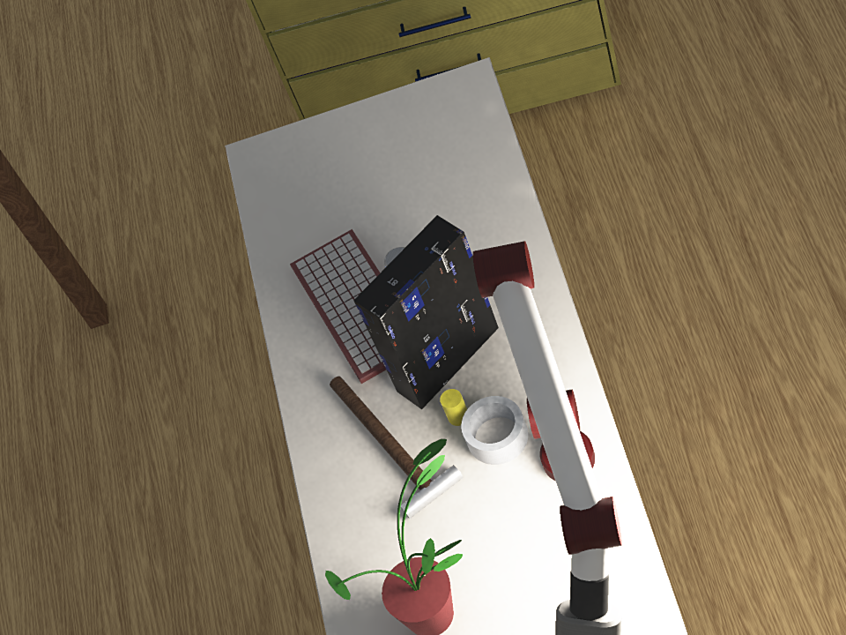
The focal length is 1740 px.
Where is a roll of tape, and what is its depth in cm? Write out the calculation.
Position in the image: (487, 413)
Edges: (482, 398), (507, 461)
Apparent size = √((507 - 482)² + (461 - 398)²) = 68 px
Physical size ≈ 11.3 cm
Distance from the camera = focal length × physical size / apparent size = 1740 × 11.3 / 68 = 289.1 cm
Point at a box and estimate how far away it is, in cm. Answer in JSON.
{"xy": [427, 311], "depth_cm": 279.5}
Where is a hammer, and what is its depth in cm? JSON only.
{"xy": [397, 451], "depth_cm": 287.0}
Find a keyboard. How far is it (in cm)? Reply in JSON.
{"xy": [335, 295], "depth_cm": 308.6}
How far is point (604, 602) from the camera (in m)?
2.323
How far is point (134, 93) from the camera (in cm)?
462.8
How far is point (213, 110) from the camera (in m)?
4.526
